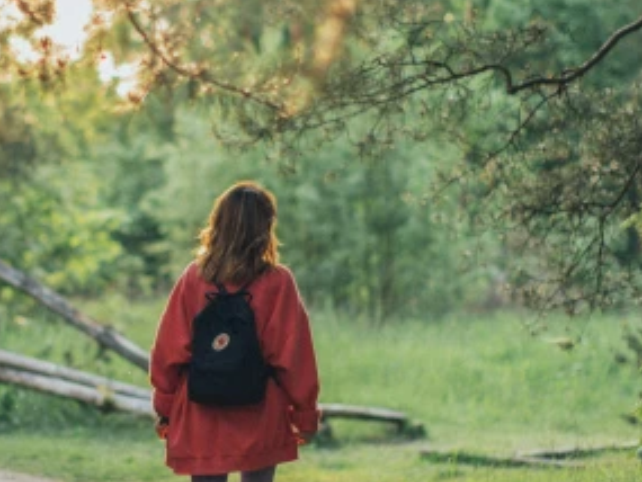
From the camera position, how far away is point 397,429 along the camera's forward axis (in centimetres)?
1575

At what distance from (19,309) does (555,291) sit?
38.3 feet

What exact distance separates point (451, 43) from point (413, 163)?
62.8 feet

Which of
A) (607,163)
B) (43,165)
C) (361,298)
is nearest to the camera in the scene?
(607,163)

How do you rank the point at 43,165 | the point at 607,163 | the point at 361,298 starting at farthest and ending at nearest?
the point at 361,298, the point at 43,165, the point at 607,163

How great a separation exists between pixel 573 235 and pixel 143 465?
653cm

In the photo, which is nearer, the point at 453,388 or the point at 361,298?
the point at 453,388

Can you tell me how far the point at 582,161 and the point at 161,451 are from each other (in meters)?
7.61

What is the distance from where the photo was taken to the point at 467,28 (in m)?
7.26

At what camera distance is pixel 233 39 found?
7187 millimetres

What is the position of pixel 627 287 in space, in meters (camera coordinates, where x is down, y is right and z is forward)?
(0.25, 1.63, 7.89)

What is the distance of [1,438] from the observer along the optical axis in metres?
14.8

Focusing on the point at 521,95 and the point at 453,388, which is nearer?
the point at 521,95

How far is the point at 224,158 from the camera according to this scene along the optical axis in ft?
84.7

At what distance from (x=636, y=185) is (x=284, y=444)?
7.83ft

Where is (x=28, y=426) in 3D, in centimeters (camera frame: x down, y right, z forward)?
(202, -318, 1549)

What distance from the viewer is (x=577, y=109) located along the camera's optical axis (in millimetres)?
7492

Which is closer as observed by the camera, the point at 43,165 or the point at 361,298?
the point at 43,165

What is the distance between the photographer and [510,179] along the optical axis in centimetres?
770

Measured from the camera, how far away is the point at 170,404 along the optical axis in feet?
21.6

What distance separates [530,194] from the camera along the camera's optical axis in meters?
7.62

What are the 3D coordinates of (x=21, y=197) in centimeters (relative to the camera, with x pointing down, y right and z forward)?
(-57, -387, 1841)

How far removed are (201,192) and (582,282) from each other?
736 inches
